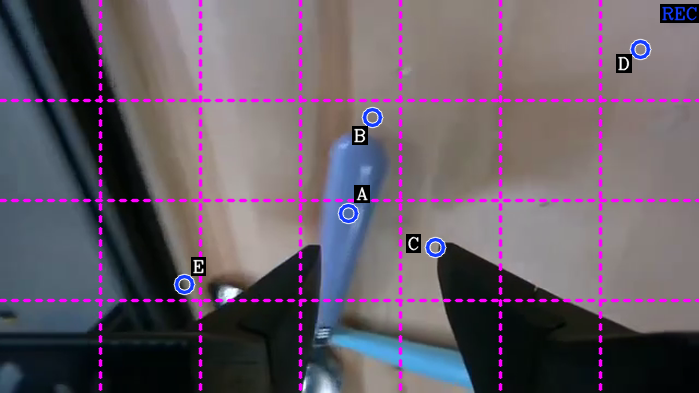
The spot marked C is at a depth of 118 mm.
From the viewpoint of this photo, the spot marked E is 165 mm away.
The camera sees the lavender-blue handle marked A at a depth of 107 mm.
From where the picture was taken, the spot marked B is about 103 mm away.
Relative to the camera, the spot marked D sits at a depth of 79 mm.
